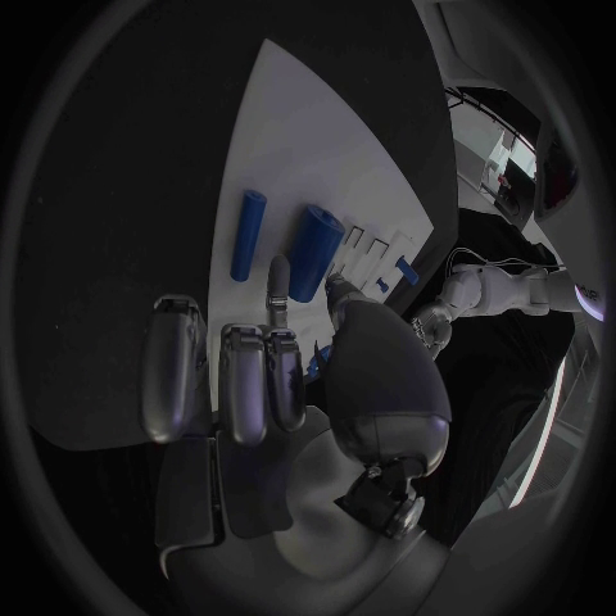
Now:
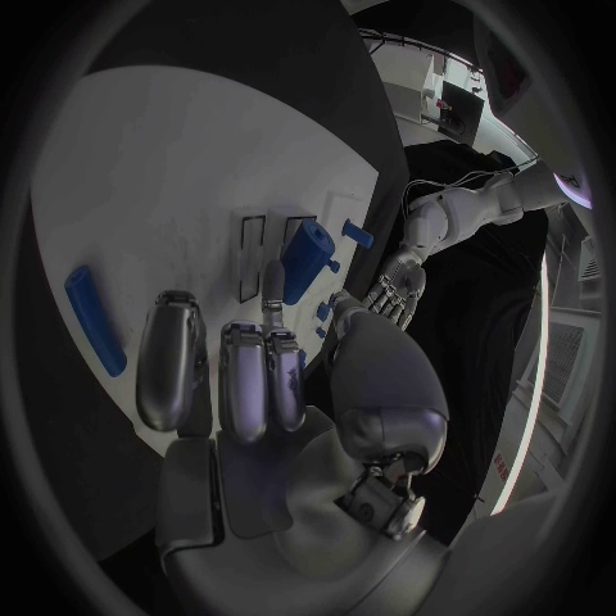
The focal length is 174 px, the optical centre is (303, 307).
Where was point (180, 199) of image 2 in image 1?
[326, 191]
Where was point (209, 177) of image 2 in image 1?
[344, 188]
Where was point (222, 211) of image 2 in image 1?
[341, 212]
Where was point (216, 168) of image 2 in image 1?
[349, 184]
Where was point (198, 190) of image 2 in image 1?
[336, 192]
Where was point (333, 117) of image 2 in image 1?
[416, 177]
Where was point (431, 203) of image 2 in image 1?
[471, 273]
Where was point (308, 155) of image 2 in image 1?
[395, 199]
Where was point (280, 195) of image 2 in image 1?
[371, 219]
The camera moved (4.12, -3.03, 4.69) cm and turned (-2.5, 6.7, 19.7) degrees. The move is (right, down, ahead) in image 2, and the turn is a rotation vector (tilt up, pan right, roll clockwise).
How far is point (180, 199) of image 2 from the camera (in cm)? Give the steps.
Same point in image 1: (326, 191)
Lens distortion: too large to triangulate
Depth by eye: about 6.9 cm
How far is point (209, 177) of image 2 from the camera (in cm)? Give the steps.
Same point in image 1: (344, 188)
Lens distortion: too large to triangulate
Depth by eye: about 7.7 cm
